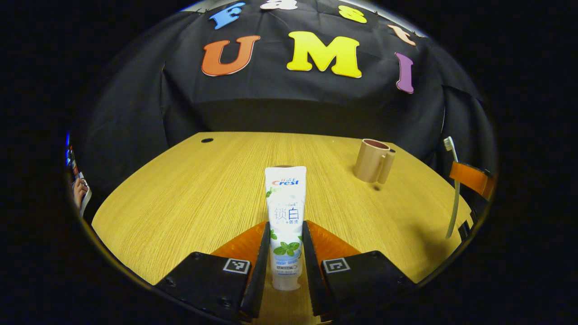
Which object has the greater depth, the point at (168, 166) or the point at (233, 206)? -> the point at (168, 166)
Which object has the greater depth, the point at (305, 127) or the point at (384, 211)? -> the point at (305, 127)
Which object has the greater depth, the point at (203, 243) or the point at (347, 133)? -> the point at (347, 133)
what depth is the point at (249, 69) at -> roughly 18.4 inches
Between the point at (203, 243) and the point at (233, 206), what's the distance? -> roughly 3.7 inches
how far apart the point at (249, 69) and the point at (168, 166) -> roughly 20.7 inches
